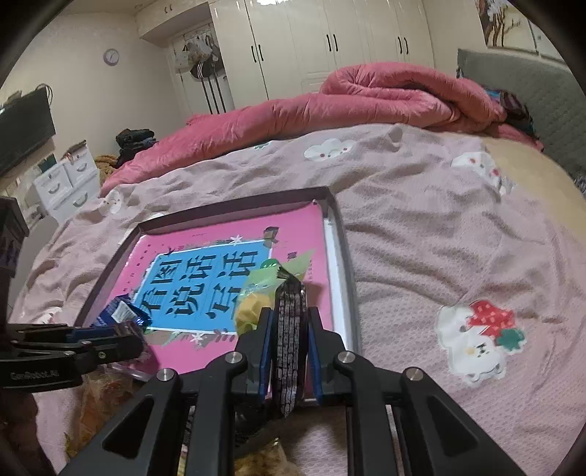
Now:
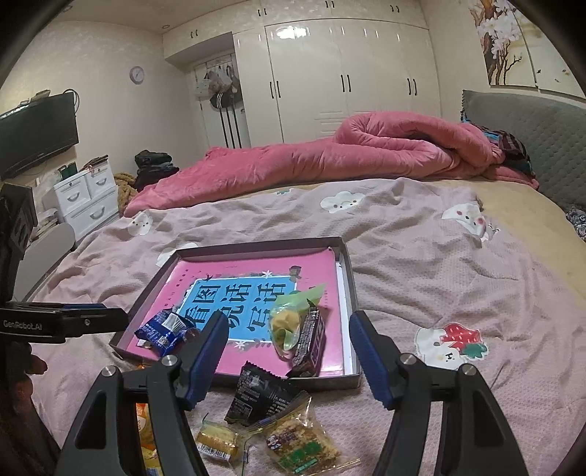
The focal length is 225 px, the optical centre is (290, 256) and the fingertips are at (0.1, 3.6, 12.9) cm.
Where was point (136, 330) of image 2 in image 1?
[90, 325]
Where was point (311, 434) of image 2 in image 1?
out of view
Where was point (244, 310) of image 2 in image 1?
[205, 290]
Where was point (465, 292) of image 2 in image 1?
[495, 257]
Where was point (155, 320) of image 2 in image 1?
[106, 311]
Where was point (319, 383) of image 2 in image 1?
[299, 402]
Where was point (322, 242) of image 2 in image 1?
[304, 195]
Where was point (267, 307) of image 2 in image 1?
[232, 284]
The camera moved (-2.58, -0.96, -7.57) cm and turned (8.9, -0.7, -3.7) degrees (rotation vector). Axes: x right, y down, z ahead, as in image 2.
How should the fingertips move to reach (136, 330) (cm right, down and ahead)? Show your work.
Match in image 1: (90, 325)
Lens distortion: too large to triangulate
Estimated depth ≈ 23.4 cm
Right of the camera ≈ -20.3 cm
Down from the camera ≈ 9.8 cm
Offset = (right, down, depth) − fingertips = (-20.3, 9.8, 23.4) − (0.1, 3.6, 12.9) = (-20.4, 6.2, 10.5) cm
Would closing now pinch that exact spot? no
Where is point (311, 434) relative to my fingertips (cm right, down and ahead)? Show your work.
Match in image 1: out of view, so can't triangulate
Estimated depth ≈ 11.9 cm
Right of the camera ≈ 1.4 cm
Down from the camera ≈ 12.4 cm
Offset = (right, down, depth) − fingertips = (1.4, 12.4, 11.9) − (0.1, 3.6, 12.9) = (1.3, 8.8, -1.0) cm
Would closing now pinch that exact spot? no
